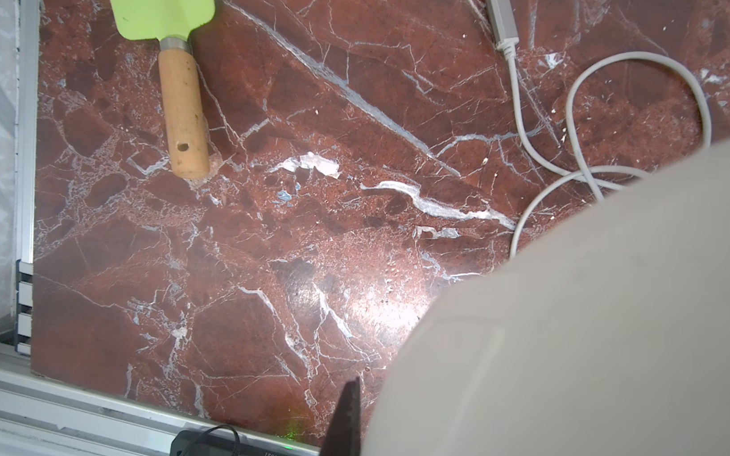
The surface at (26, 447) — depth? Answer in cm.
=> The depth is 29.4 centimetres.
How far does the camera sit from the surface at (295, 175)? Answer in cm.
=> Its depth is about 23.8 centimetres.
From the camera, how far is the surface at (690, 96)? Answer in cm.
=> I'd say 21.1 centimetres.
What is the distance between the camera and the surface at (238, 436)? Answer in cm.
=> 27.8 centimetres, roughly.
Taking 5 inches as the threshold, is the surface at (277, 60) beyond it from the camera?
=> Yes
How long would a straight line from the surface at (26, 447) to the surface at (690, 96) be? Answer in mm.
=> Around 631 millimetres.
